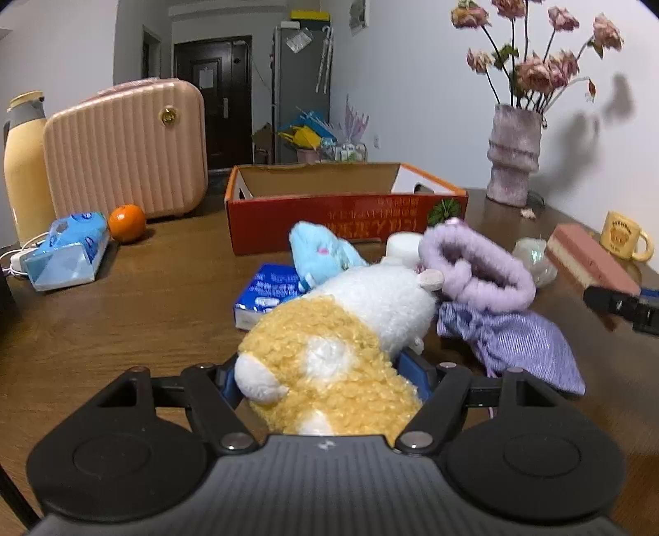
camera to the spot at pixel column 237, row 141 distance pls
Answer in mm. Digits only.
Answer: 4351
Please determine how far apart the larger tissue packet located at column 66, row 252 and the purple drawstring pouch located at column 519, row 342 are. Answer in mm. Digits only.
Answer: 478
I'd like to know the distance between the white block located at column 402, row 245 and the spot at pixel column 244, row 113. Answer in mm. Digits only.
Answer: 4741
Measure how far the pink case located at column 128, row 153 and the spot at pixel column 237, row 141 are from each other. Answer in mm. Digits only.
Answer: 4515
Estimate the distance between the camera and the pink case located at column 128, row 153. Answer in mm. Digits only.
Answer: 397
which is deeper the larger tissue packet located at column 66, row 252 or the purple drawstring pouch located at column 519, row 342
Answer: larger tissue packet
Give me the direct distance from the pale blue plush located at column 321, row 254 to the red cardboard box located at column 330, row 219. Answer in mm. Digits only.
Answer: 126
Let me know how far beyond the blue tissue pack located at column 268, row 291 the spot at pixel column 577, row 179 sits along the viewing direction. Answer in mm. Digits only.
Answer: 343
